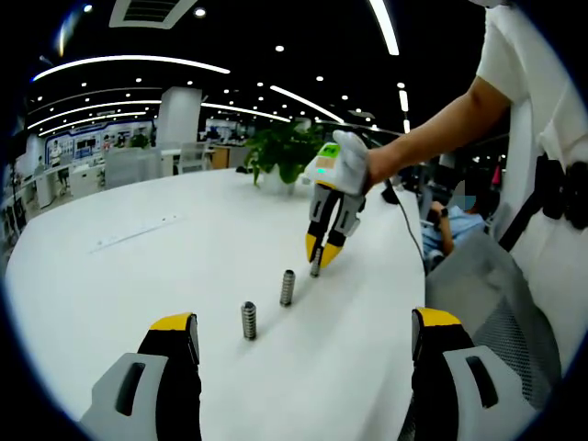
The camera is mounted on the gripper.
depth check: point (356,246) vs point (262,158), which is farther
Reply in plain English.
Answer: Between point (262,158) and point (356,246), the one that lies farther from the camera is point (262,158).
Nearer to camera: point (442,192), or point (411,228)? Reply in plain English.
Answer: Between point (442,192) and point (411,228), the lens is nearest to point (411,228).
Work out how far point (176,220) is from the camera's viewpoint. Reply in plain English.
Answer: The z-distance from the camera to point (176,220) is 43.6cm.
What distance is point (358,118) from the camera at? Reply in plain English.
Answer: The z-distance from the camera to point (358,118) is 524.9cm.
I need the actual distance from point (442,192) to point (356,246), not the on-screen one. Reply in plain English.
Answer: Taking depth into account, point (442,192) and point (356,246) are 276.9cm apart.
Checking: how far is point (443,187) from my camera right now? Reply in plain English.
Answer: The camera depth at point (443,187) is 241.5cm.
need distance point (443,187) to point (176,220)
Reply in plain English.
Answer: Taking depth into account, point (443,187) and point (176,220) are 326.9cm apart.
